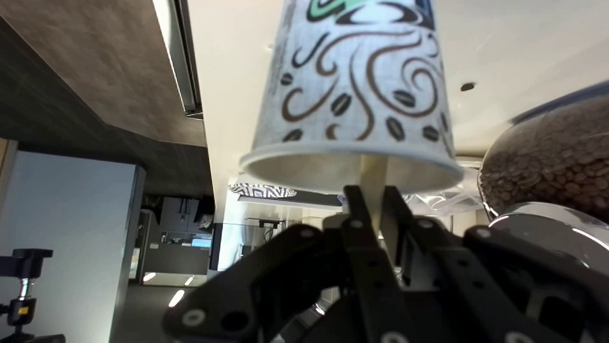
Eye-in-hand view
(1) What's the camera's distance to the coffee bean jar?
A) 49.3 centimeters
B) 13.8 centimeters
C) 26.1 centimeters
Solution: C) 26.1 centimeters
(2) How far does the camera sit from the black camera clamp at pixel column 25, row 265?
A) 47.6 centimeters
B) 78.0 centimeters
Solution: A) 47.6 centimeters
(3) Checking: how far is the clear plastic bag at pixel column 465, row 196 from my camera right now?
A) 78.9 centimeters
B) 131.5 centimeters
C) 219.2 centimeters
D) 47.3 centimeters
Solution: D) 47.3 centimeters
